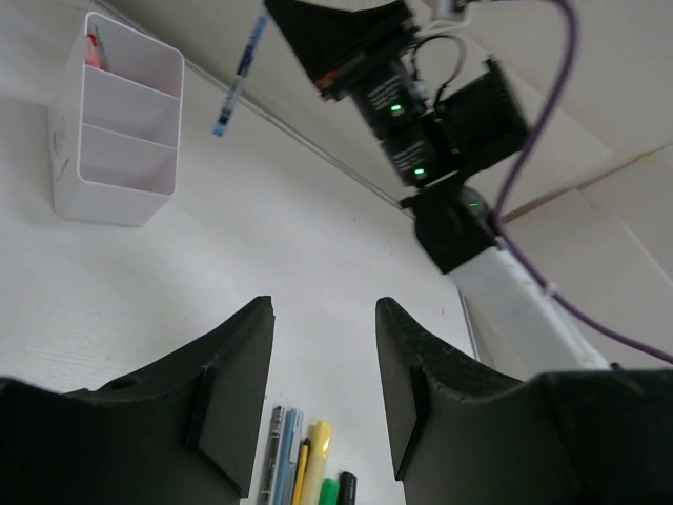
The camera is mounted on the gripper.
[INFO] sideways alignment to the yellow highlighter at pixel (321, 436): 17 millimeters left
[INFO] fingertip plane to the yellow highlighter at pixel (321, 436): 68 millimeters
